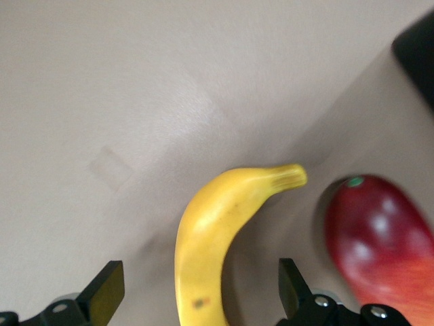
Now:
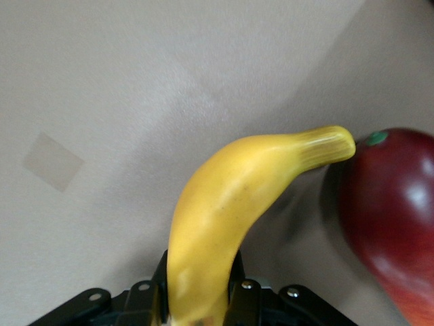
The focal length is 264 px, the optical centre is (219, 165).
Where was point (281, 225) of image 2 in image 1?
[281, 236]
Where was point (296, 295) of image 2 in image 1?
on the gripper
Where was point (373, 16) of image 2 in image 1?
[366, 86]
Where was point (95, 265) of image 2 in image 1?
[134, 252]
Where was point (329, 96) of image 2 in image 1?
[327, 141]
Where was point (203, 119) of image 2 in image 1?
[230, 149]
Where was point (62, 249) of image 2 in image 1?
[110, 237]
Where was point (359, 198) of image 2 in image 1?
[340, 223]
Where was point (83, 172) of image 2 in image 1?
[133, 180]
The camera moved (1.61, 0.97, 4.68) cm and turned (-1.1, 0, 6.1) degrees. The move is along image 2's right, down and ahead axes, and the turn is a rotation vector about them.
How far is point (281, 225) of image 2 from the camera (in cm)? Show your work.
Same point in image 1: (281, 236)
Lens distortion: small
With the camera's turn undone = (281, 236) rotated by (1.1, 0, -6.1) degrees = (288, 224)
Disparity in x = 288 − 281 = 7 px, too small to triangulate
Depth by eye ≈ 15.6 cm
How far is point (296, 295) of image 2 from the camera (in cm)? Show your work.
Same point in image 1: it moves with the camera, so can't triangulate
Depth by eye ≈ 10.7 cm
